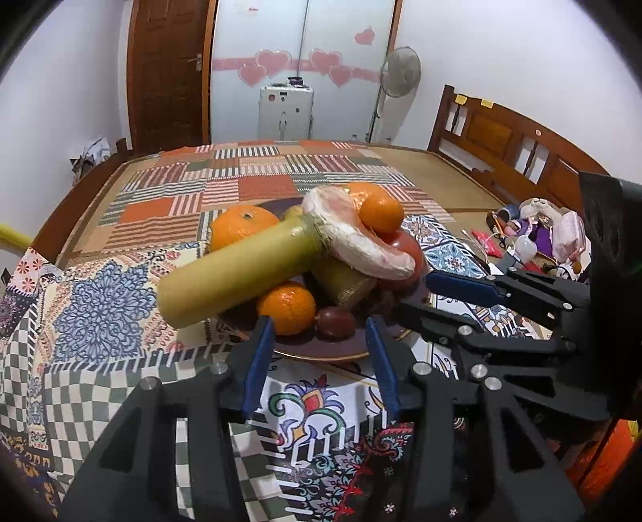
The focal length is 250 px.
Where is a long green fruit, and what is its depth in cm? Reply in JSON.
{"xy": [241, 270], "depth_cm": 13.3}
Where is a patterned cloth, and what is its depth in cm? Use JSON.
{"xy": [319, 452], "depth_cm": 11.0}
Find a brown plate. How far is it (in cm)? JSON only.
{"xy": [306, 347], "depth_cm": 14.7}
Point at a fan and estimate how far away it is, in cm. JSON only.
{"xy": [400, 76], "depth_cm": 130.4}
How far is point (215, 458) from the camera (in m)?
0.041
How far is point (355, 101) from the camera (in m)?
1.827
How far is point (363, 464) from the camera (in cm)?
10.5
